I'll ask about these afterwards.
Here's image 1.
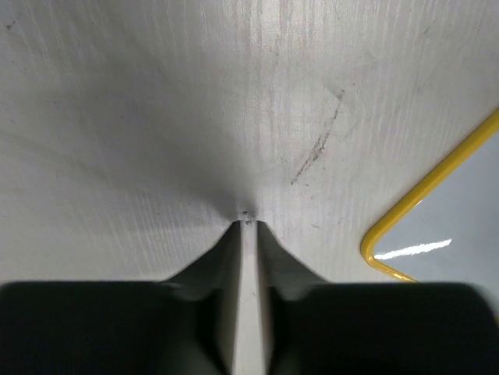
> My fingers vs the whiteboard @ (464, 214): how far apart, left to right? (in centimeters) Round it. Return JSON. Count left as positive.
{"left_cm": -13}
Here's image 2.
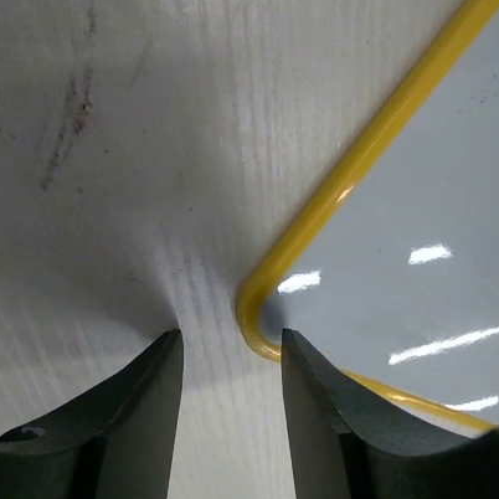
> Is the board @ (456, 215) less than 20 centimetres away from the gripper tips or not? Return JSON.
{"value": true}
